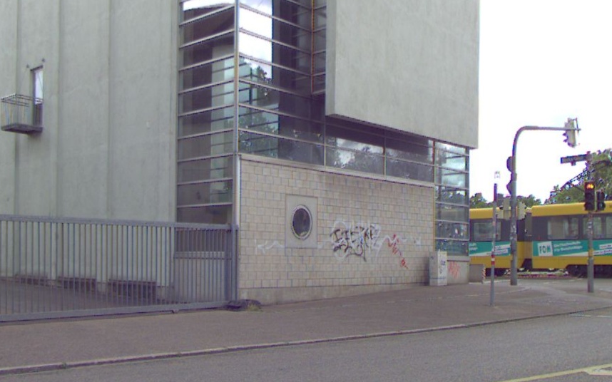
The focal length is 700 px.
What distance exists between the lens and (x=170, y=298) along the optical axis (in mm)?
15548

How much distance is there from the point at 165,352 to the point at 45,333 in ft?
7.77

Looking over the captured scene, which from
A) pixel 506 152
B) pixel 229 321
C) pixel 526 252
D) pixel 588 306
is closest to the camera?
pixel 229 321

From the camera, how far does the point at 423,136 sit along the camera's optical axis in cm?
2472

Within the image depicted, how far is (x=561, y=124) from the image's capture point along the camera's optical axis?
3162 centimetres

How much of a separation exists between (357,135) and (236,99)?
5.15 m

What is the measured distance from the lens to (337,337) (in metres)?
11.4

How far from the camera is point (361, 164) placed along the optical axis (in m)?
22.3

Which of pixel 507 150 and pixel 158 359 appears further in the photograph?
pixel 507 150

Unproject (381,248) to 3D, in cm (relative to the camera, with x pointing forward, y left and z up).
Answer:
(2235, -233, -176)

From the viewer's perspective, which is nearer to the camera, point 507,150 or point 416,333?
point 416,333

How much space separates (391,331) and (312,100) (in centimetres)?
932

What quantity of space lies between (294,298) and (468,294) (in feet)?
15.4

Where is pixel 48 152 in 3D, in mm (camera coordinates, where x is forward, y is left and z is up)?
(22999, 8639, 1277)

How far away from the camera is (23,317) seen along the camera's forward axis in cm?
1290

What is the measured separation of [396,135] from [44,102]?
39.0 ft

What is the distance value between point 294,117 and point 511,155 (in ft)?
35.0

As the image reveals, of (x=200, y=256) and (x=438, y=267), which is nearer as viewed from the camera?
(x=200, y=256)

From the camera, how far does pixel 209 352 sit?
9.70 meters

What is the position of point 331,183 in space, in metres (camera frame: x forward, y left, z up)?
(20.61, -0.70, 0.19)

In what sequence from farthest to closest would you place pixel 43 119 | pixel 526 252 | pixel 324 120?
pixel 526 252 → pixel 43 119 → pixel 324 120

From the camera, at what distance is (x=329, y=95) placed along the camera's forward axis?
62.1 ft

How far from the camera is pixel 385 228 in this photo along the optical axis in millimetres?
22623
